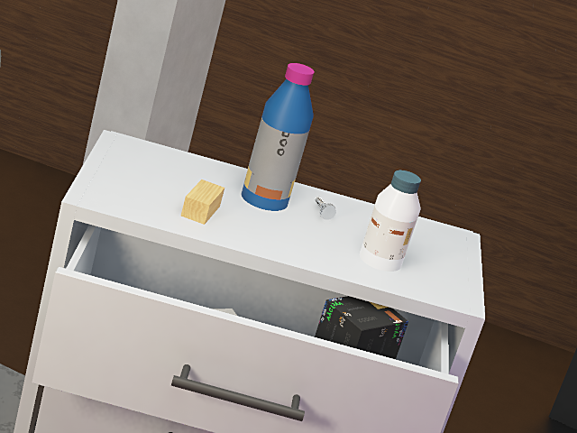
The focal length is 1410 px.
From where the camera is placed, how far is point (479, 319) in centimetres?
151.1

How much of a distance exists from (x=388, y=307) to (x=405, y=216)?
0.100 meters

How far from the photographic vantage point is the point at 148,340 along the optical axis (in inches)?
56.30

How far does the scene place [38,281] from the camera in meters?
4.057

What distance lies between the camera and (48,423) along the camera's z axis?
1607 millimetres

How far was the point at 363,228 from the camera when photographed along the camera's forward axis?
1.633m

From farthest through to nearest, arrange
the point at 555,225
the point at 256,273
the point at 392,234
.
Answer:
the point at 555,225 > the point at 256,273 > the point at 392,234

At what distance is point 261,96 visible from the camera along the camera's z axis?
175.08 inches

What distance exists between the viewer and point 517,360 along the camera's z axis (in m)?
4.372

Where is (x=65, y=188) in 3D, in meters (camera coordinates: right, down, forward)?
(-0.730, -0.090, 4.614)

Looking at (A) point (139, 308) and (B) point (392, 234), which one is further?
(B) point (392, 234)

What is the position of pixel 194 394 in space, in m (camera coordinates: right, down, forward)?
(-0.097, 0.183, 1.452)

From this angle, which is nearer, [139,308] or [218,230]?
[139,308]

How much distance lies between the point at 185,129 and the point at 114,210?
5.792 feet

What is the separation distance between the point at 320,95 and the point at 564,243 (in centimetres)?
88.8

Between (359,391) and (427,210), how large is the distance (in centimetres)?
304.9

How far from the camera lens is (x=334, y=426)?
1.452m
